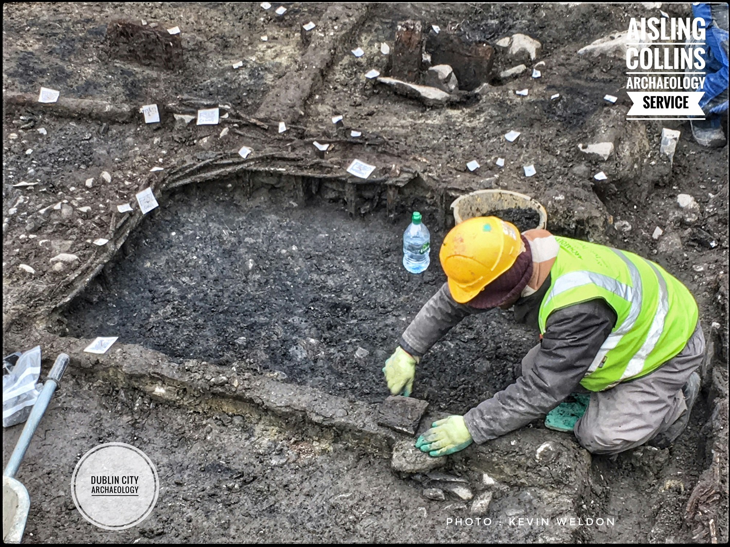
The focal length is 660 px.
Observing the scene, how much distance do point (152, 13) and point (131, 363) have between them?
17.4ft

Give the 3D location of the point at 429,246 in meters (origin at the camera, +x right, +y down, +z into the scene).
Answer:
(0.48, -0.20, 4.87)

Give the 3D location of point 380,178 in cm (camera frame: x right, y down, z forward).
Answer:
(12, -73, 505)

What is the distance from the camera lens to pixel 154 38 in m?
6.56

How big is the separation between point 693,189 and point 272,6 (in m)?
5.09

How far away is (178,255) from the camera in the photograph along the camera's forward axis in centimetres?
485

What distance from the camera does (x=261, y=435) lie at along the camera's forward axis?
355 centimetres

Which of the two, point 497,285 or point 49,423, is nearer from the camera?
point 497,285

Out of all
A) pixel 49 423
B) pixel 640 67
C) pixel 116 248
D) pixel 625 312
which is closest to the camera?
pixel 625 312

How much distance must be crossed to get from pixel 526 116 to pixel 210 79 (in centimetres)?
313

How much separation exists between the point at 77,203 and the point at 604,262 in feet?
12.8

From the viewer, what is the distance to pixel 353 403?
3479 millimetres

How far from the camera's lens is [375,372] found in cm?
396

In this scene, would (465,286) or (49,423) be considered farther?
(49,423)

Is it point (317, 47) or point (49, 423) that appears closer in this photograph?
point (49, 423)

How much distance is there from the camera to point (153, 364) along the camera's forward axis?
12.2ft

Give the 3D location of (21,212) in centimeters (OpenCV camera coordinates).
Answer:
(-258, -46, 495)

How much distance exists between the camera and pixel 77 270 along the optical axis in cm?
436

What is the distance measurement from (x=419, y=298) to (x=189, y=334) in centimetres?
155

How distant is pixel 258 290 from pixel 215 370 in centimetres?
102

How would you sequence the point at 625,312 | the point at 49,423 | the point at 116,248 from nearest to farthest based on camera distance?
the point at 625,312, the point at 49,423, the point at 116,248

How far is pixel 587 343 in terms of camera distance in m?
2.80

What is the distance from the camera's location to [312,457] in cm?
344
